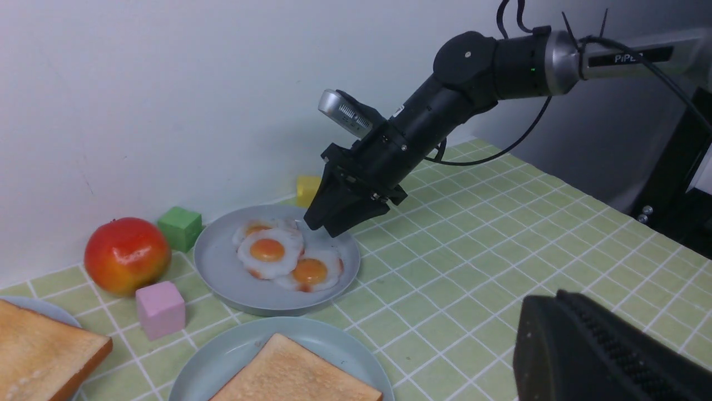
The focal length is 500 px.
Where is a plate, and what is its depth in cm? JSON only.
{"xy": [253, 296], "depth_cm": 54.3}
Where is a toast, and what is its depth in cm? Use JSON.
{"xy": [55, 351], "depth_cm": 39.6}
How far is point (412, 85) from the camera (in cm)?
78.9
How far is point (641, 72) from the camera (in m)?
0.43
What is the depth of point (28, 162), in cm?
46.8
